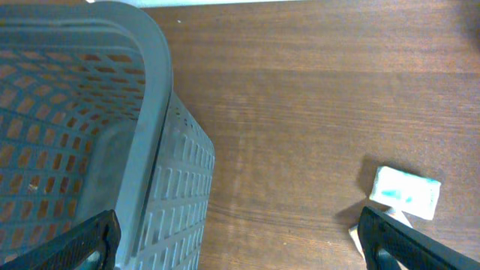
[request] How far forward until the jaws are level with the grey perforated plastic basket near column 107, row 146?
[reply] Approx. 32.6 centimeters.
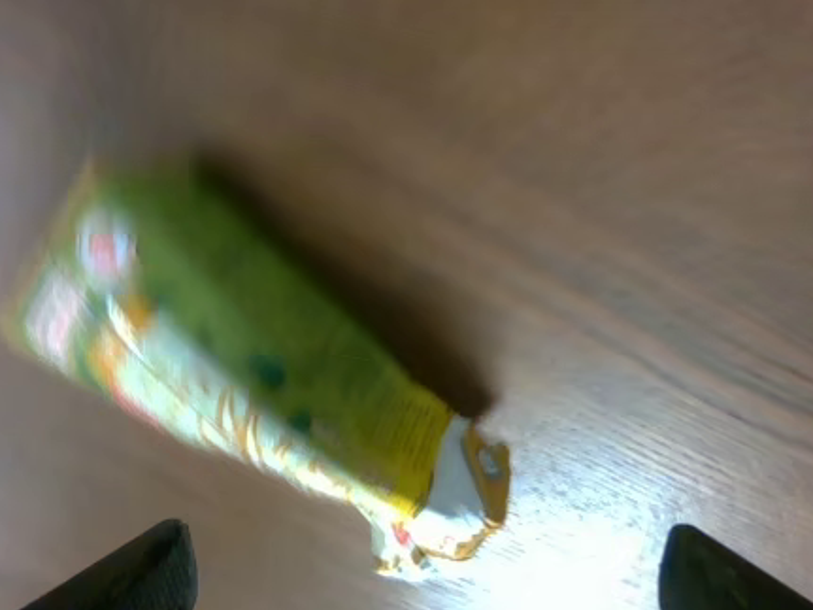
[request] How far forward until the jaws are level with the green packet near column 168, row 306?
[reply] Approx. 6.9 centimeters.
